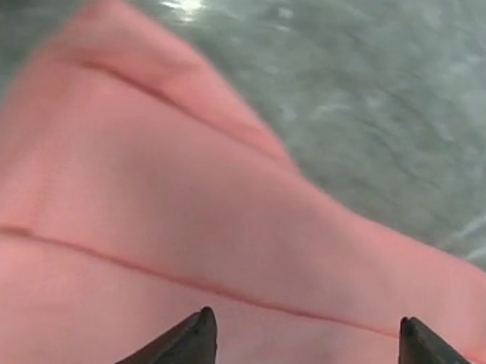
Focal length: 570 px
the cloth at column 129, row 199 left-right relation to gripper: left
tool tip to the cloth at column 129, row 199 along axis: 4.0 centimetres
